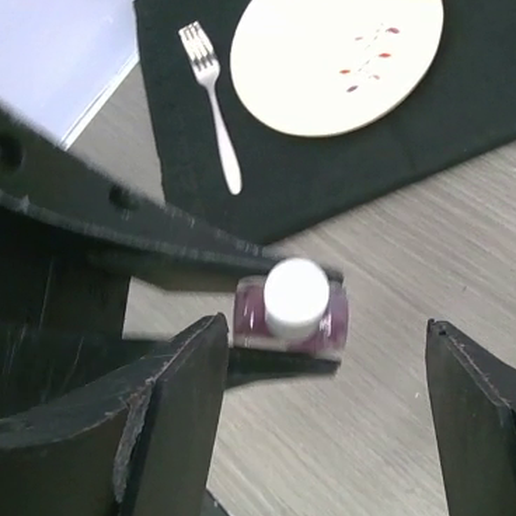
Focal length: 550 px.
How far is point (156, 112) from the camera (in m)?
0.576
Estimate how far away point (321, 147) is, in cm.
49.6
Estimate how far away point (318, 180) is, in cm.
48.8
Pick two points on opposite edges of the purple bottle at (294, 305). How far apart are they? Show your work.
True size ~ 3.4 cm
Endpoints: (236, 298), (347, 312)
Size in the image = sqrt((347 - 236)**2 + (312 - 298)**2) = 112 px
